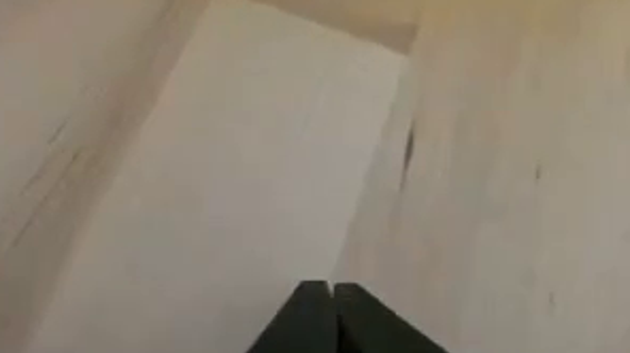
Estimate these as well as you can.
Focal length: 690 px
The scene depth at point (201, 281) is eleven centimetres.
The camera is separated from point (479, 103) by thirteen centimetres.
The Euclidean distance from point (67, 145) to point (194, 162) measures two centimetres.
The estimated distance from point (211, 175) to point (201, 281) is two centimetres.
The distance of point (433, 109) from point (45, 296) is about eight centimetres.
Comparing point (433, 109) with point (45, 296), the nearer to the camera is point (45, 296).
The z-distance from the camera to point (194, 162) is twelve centimetres.
The scene depth at point (211, 175) is twelve centimetres.
